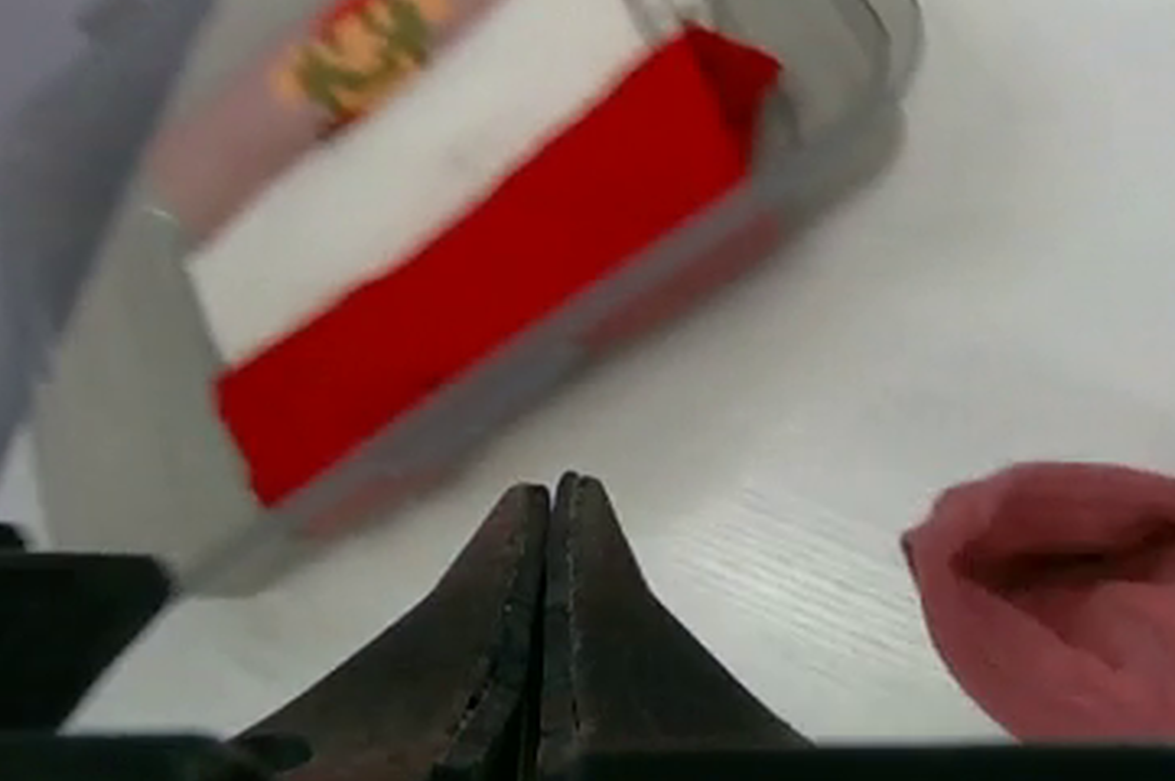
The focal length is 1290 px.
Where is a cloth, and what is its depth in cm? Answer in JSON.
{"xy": [665, 144], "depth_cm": 50.6}
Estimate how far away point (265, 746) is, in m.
0.074
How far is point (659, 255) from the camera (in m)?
0.458
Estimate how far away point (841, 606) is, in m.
0.471
